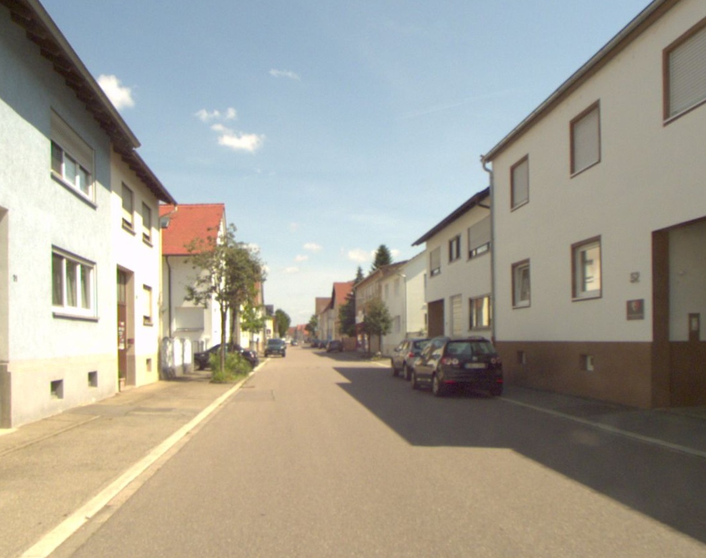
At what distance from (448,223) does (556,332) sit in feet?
35.9

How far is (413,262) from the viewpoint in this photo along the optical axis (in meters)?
44.5

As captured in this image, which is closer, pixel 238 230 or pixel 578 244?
pixel 578 244

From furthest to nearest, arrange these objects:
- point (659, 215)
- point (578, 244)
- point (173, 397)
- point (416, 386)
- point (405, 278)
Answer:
1. point (405, 278)
2. point (416, 386)
3. point (173, 397)
4. point (578, 244)
5. point (659, 215)

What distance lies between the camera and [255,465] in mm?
7782

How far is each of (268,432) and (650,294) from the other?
303 inches

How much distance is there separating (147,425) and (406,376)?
42.3 feet

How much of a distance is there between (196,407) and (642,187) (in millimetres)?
10792

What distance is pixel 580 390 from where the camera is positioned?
14.7 meters

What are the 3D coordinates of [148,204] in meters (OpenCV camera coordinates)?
(-6.95, -2.41, 20.30)

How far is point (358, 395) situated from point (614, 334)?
6.98 metres

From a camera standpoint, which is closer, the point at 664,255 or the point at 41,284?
the point at 41,284

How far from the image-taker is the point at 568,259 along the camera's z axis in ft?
51.6

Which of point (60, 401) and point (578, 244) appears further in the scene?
point (578, 244)

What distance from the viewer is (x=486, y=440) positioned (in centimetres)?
988

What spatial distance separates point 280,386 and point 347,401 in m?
6.20

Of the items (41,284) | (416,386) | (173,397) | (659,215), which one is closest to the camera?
(41,284)

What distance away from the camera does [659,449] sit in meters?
9.15

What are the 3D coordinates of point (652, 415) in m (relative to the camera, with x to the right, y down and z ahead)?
(5.55, 2.62, 11.87)

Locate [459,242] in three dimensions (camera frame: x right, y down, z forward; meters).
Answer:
(4.35, -1.43, 27.08)

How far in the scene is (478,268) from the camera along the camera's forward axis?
946 inches

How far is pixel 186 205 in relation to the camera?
3817 cm

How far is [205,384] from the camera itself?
70.7 ft
